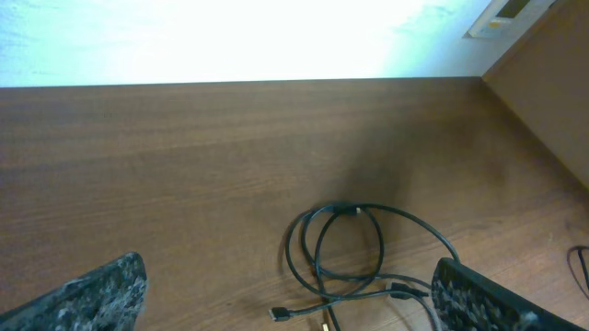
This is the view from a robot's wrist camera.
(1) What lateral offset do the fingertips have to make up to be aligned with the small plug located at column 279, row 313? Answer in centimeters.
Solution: left by 1.9 cm
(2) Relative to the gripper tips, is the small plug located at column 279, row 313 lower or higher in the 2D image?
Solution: lower
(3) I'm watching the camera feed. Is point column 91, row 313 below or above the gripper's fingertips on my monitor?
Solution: below
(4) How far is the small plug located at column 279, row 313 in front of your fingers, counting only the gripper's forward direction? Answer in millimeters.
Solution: approx. 180 mm
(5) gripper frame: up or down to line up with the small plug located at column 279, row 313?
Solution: down
